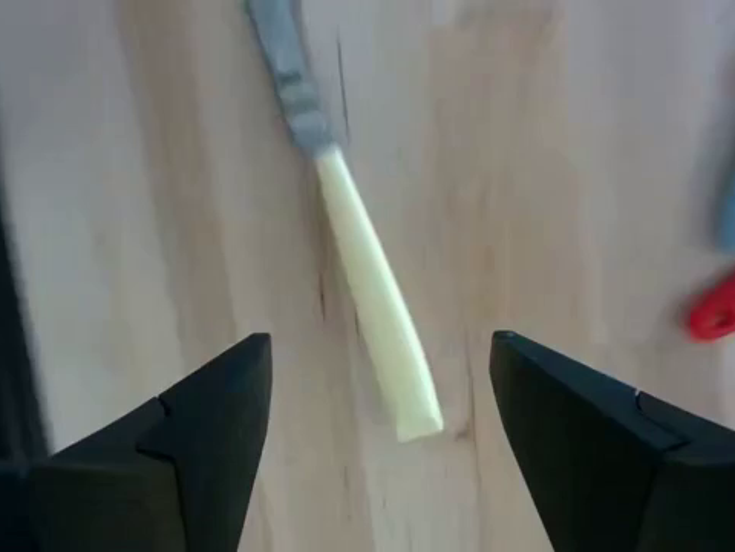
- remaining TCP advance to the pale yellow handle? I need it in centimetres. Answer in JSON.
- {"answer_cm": 7.5}
